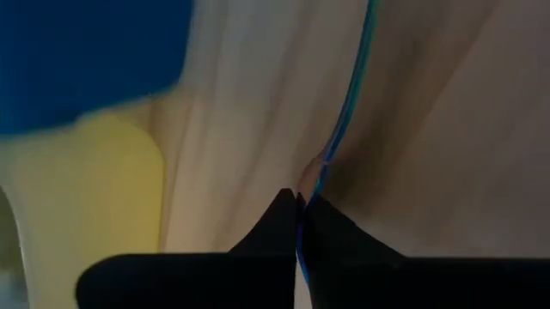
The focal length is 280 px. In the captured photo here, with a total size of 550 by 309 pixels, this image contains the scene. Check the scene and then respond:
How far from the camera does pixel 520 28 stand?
71mm

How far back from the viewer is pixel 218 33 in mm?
112

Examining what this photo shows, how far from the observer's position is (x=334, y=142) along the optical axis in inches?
4.03

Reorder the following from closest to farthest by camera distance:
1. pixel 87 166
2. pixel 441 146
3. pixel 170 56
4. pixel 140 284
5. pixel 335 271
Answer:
1. pixel 140 284
2. pixel 335 271
3. pixel 441 146
4. pixel 170 56
5. pixel 87 166

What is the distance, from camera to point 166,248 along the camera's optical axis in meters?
0.169

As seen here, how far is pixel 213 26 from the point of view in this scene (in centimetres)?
11.2

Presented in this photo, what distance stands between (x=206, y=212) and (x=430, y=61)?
0.386ft

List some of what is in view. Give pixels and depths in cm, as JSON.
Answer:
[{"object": "blue utensil", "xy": [345, 120], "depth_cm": 9.8}]

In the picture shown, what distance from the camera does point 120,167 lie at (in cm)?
14.9

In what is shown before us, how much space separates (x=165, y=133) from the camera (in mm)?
142

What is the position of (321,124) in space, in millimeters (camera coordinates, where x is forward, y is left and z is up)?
(103, -17, 12)

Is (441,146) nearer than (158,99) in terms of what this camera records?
Yes

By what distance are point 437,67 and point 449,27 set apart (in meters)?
0.011

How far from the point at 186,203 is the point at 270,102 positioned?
0.077 metres

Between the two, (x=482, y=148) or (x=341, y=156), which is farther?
(x=341, y=156)

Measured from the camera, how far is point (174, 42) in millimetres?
118

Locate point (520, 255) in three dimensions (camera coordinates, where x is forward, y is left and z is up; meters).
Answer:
(0.085, -0.075, -0.030)
